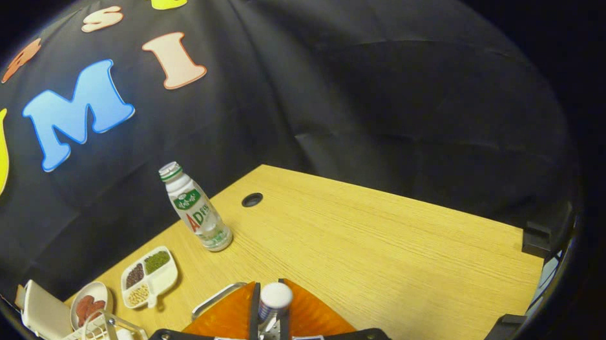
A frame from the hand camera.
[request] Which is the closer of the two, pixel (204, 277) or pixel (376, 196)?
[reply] pixel (204, 277)
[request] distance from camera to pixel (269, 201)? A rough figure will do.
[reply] approximately 46 cm
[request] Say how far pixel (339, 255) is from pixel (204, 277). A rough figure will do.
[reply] approximately 23 cm
